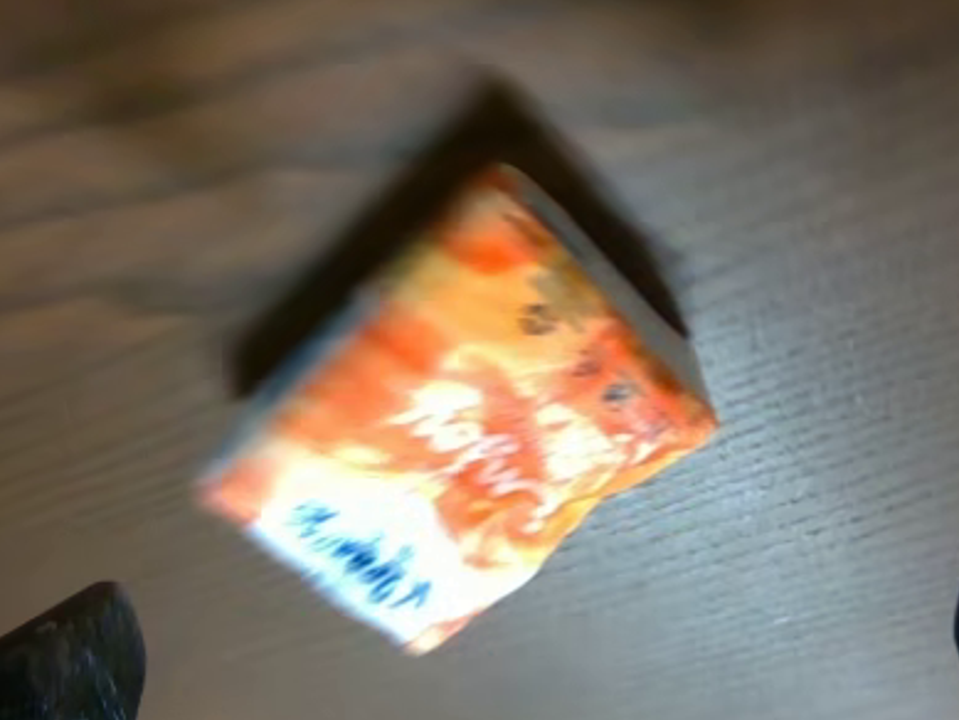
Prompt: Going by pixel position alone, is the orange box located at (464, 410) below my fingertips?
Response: No.

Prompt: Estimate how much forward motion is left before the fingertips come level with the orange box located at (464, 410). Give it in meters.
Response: I'd say 0.035 meters.

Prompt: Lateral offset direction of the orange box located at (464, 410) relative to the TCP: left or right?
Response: It's left for the orange box located at (464, 410).

